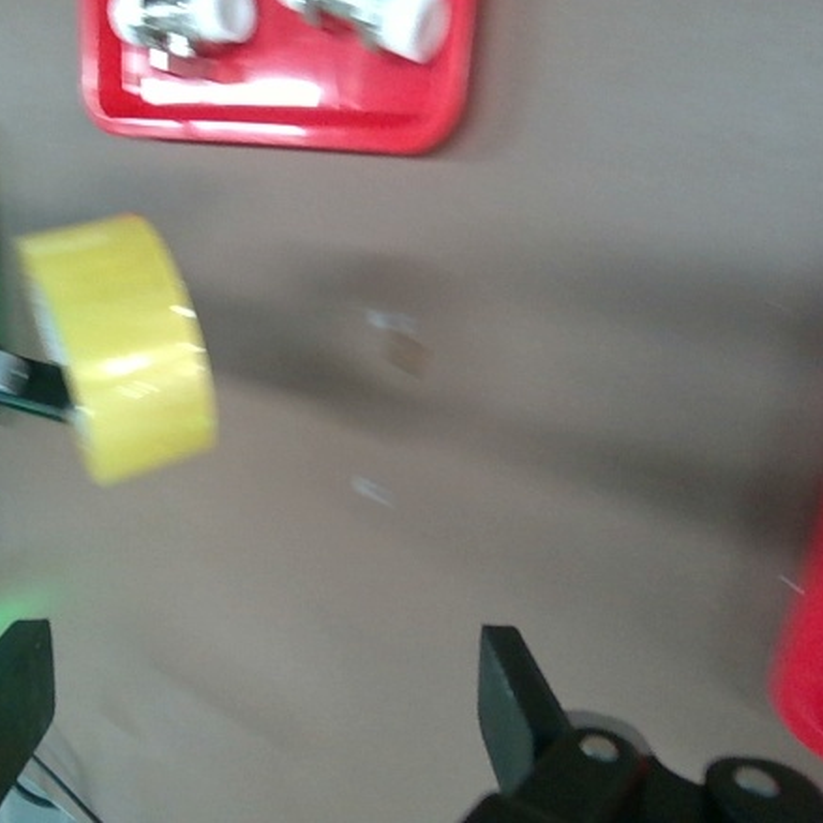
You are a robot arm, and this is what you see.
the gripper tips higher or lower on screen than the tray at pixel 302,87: lower
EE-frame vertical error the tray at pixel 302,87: up: 0.218 m
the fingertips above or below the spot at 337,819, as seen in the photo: above
